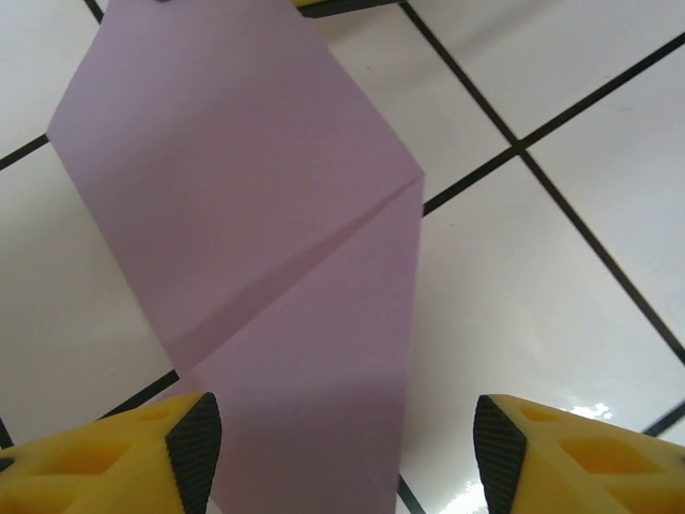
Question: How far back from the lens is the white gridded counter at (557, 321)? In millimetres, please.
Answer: 140 millimetres

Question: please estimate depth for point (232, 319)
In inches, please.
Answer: 5.6 inches

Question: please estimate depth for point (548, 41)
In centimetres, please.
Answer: 15.8 centimetres

